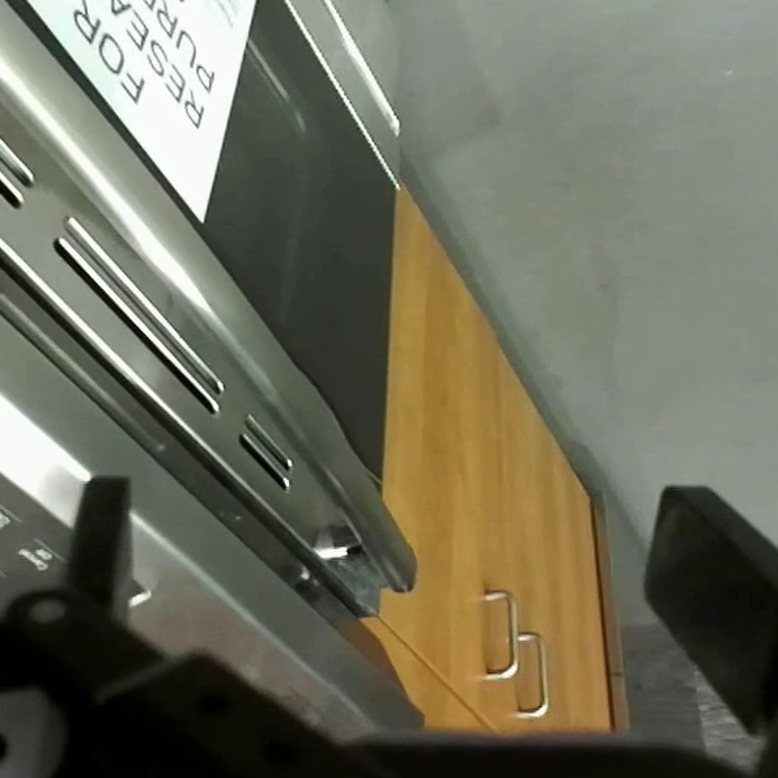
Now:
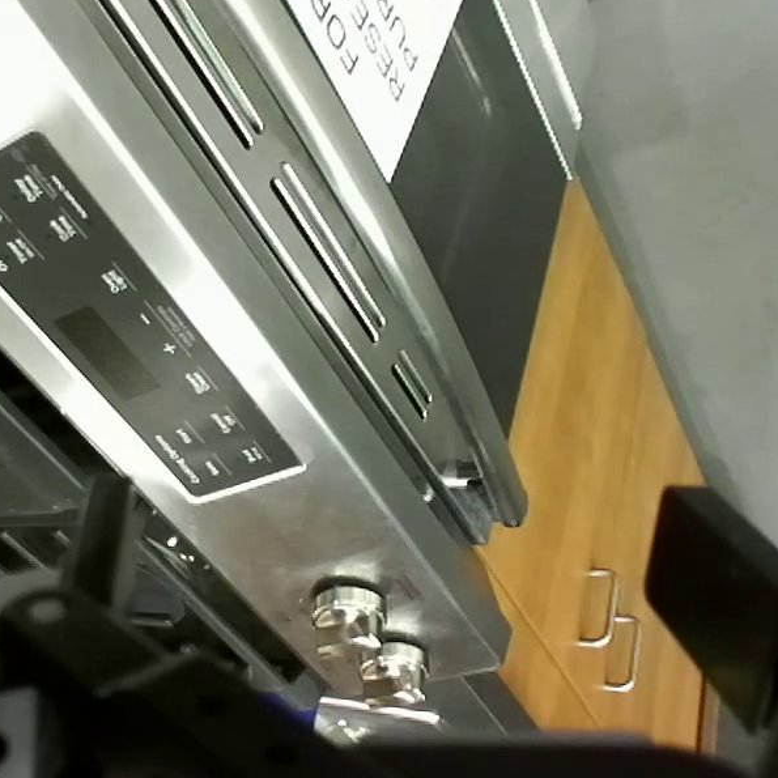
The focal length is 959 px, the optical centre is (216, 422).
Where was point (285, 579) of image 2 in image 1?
hidden
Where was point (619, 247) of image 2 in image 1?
[454, 248]
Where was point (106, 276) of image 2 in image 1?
out of view
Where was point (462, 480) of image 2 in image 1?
[340, 549]
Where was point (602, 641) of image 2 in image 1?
[510, 670]
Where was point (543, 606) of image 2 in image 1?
[444, 647]
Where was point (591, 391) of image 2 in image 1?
[454, 404]
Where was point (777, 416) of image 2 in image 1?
[630, 393]
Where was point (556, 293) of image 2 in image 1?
[402, 308]
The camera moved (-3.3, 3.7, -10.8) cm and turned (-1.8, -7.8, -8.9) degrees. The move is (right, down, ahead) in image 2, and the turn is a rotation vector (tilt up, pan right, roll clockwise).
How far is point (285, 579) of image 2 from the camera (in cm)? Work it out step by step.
Same point in image 1: hidden, so can't triangulate
Depth by eye ≈ 64.4 cm
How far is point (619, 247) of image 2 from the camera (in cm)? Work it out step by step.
Same point in image 1: (454, 248)
Lens distortion: small
With the camera's turn undone = (454, 248) rotated by (1.8, 7.8, 8.9) degrees = (628, 259)
Disparity in y = 259 − 247 = 12 px
Pixels from centre = 259 − 422 = -163 px
Depth = (focal length × move down − pixels from centre × move ahead) / disparity = (959 × 3.7 − (-163) × (-10.8)) / 12 = (3548.3 − 1760.4) / 12 = 1787.9 / 12 = 149.0 cm
